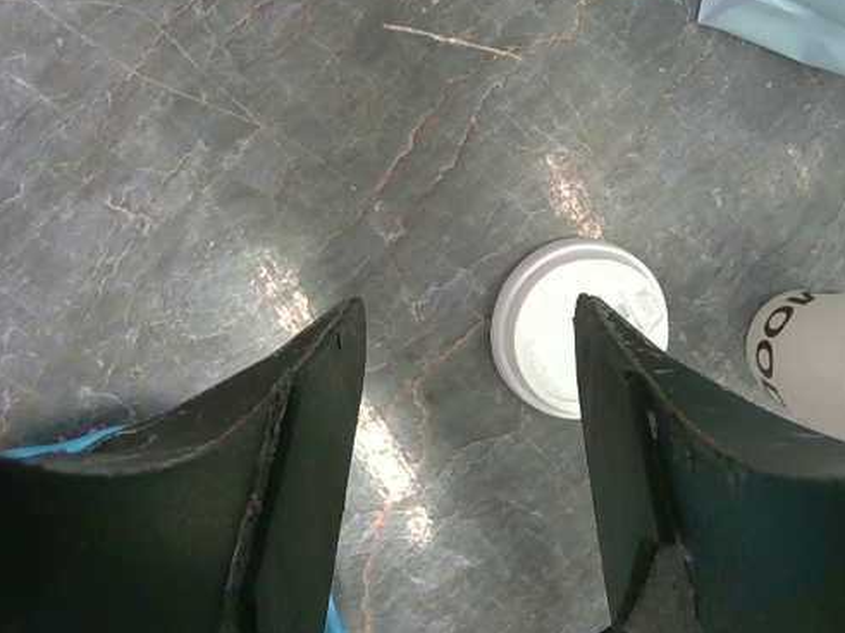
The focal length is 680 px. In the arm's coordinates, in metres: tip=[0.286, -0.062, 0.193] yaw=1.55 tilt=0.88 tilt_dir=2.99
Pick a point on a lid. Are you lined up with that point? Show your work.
Lid: at (532, 315)
Spot straight below the gripper: (415, 260)
Error right in the picture ≈ 0.054 m
Error up in the picture ≈ -0.027 m
Picture right, in the arm's axes = (cos(yaw), sin(yaw)) = (cos(1.55), sin(1.55)) = (0.021, 1.000)
Picture up, in the arm's axes = (-sin(yaw), cos(yaw)) = (-1.000, 0.021)
Move = error right × picture right + error up × picture up = 0.054 × (0.021, 1.000) + (-0.027) × (-1.000, 0.021) = (0.028, 0.053) m
Goal = tip + move = (0.286, -0.062) + (0.028, 0.053) = (0.314, -0.009) m
Length of the move = √(0.028² + 0.053²) = 0.060 m
Lined up (within 0.02 m)? 0.060 ≥ 0.02, so no
